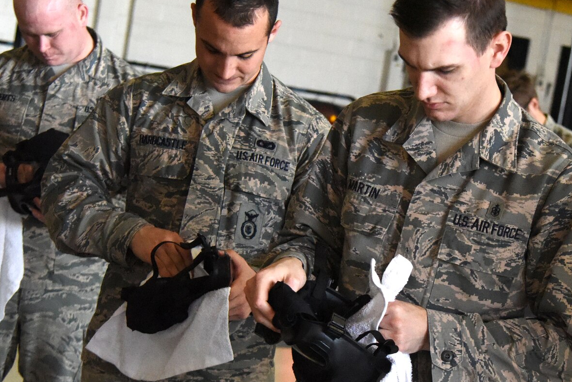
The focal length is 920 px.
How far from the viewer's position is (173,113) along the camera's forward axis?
7.35ft

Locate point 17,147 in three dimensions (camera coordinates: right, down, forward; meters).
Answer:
(-0.75, -0.12, 2.58)

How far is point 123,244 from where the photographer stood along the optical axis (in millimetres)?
2001

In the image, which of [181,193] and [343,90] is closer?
[181,193]

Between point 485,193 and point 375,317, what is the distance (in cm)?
32

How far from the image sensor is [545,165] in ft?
5.31

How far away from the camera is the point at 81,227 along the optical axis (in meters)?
2.11

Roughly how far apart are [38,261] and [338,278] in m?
1.26

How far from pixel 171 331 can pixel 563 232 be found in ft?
2.78

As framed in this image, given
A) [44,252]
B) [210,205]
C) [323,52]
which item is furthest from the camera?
[323,52]

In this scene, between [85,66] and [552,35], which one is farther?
[552,35]

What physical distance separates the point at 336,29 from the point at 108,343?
8467 millimetres

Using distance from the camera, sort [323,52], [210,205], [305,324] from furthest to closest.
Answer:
[323,52] > [210,205] > [305,324]

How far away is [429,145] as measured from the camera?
1.70m

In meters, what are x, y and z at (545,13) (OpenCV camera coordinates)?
(3.22, -2.20, 11.43)

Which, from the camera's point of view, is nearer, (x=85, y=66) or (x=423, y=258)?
(x=423, y=258)

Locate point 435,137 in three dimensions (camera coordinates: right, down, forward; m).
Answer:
(0.28, -0.10, 1.72)

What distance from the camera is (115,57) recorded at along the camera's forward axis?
9.89ft

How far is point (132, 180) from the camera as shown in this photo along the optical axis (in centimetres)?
227

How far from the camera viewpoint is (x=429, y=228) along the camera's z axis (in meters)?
1.67

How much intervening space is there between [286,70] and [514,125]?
8427mm

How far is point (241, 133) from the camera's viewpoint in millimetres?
2213

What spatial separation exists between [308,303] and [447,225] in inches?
12.3
